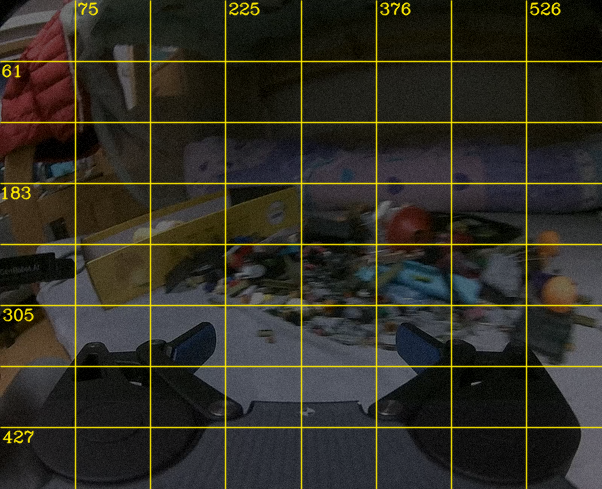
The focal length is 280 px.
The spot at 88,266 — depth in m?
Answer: 0.36
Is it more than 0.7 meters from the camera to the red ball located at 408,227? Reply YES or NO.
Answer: NO
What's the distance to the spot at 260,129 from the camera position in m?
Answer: 1.60
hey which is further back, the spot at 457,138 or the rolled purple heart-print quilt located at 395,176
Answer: spot at 457,138
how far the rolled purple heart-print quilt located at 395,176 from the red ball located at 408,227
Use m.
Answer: 0.35
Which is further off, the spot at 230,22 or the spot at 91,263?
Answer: spot at 230,22
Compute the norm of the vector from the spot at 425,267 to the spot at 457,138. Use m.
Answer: 1.30
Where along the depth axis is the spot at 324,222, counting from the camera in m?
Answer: 0.40
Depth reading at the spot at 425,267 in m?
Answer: 0.32
